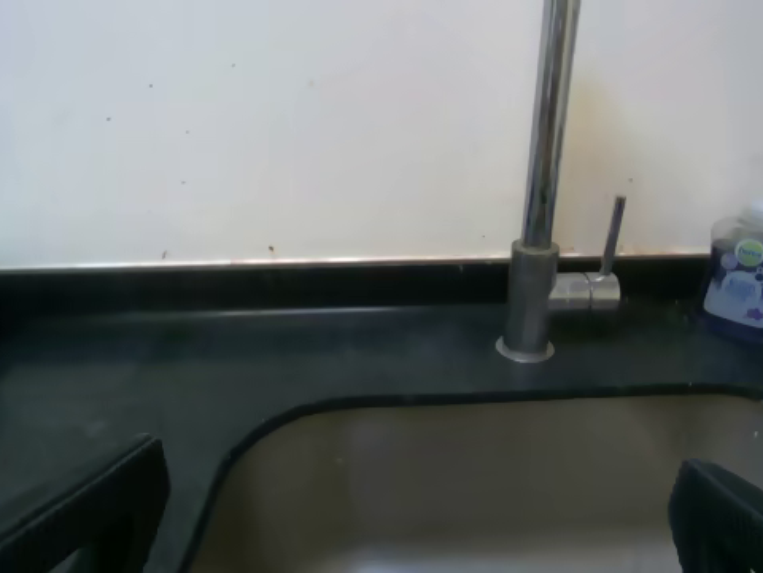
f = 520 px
The approach-axis offset between the TCP and the faucet is 29.9 centimetres.
With respect to the fingers, the faucet is located on the right.
